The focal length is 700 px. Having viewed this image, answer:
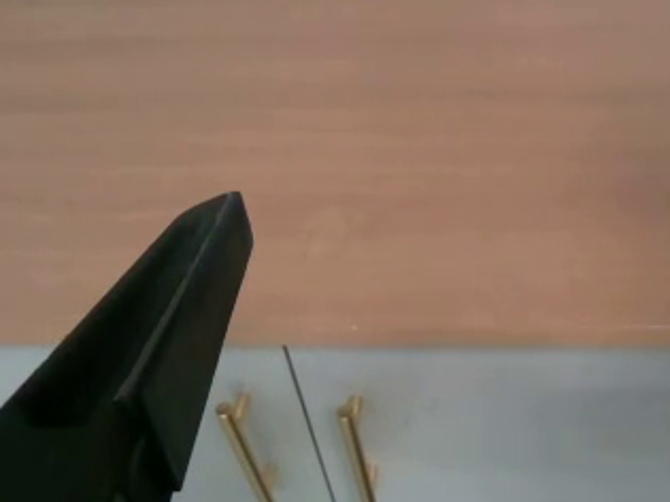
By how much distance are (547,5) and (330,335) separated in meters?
0.448

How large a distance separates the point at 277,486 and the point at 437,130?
313 millimetres

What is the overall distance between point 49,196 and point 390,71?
0.290m

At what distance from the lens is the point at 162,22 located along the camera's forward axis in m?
0.735

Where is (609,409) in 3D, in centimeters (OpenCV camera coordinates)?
(17.9, 10.5, 43.2)

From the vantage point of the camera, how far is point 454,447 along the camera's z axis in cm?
49.3

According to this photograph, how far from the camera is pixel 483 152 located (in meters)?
0.513

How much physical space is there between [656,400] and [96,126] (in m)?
0.486

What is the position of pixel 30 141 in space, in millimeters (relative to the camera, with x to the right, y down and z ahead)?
(-244, -90, 607)

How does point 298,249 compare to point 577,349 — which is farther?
point 298,249

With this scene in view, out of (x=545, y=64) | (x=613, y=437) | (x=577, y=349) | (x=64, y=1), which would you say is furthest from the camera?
(x=64, y=1)

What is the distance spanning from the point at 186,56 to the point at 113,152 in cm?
14.6

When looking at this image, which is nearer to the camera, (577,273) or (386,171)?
(577,273)

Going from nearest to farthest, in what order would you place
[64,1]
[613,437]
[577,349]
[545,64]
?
[577,349] < [613,437] < [545,64] < [64,1]

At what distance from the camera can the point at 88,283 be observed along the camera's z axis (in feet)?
1.560

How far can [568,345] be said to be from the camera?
1.249 ft

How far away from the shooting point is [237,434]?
1.593 ft

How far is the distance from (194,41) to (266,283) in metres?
0.346

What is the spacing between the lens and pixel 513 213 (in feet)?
1.513

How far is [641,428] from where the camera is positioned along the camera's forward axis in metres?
0.450

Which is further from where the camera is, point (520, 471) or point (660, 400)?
point (520, 471)

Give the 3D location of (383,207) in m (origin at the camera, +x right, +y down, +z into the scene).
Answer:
(0.034, -0.031, 0.486)

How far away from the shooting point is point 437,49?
2.061 feet
